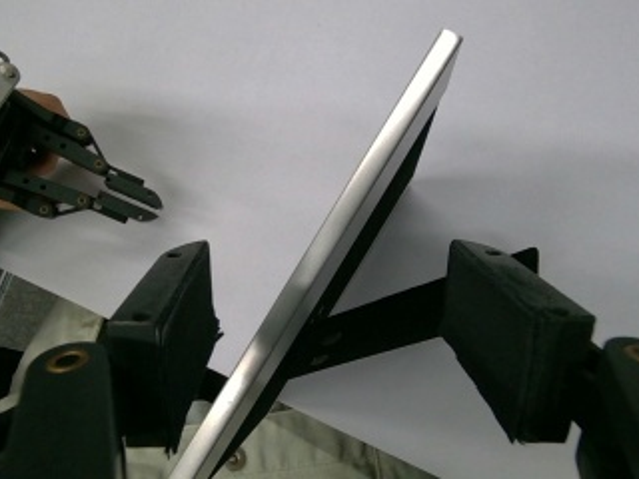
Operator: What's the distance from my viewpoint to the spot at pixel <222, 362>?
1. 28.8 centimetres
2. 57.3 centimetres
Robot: 1
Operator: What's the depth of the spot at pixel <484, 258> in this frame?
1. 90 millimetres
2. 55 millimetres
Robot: 1
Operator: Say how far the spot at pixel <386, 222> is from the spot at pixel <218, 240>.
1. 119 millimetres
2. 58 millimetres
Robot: 1
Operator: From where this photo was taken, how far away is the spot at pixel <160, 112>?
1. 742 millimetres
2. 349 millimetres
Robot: 2
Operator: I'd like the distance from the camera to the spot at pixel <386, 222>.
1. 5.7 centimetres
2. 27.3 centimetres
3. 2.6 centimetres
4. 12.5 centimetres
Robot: 2
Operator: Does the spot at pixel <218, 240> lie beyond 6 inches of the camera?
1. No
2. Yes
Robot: 2
